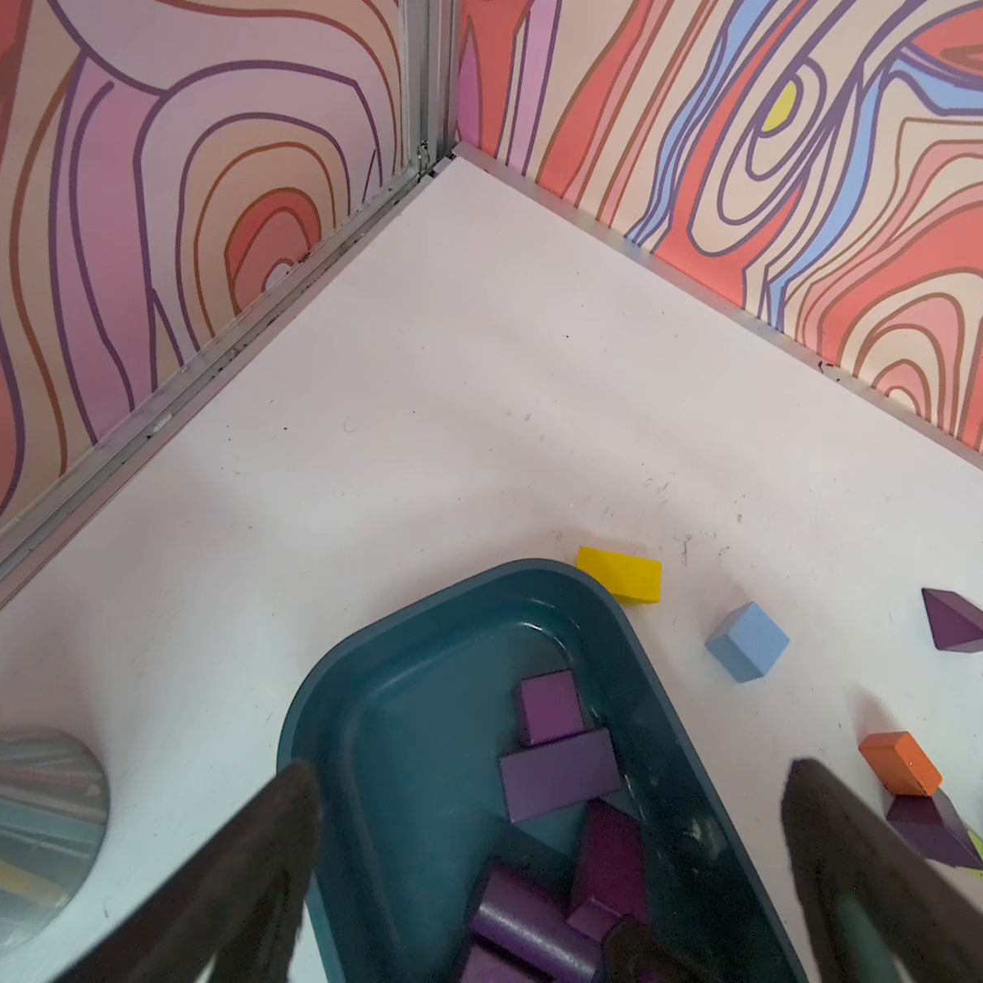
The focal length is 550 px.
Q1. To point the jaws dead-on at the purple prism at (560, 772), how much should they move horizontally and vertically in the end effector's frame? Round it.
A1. right by 1 cm / down by 17 cm

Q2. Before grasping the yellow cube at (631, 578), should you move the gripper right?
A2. yes

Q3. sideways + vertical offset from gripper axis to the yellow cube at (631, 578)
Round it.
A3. right by 5 cm / down by 11 cm

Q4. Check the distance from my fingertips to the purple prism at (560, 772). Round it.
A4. 21 cm

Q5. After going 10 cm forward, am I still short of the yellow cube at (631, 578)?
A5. yes

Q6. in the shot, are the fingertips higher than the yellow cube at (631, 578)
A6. no

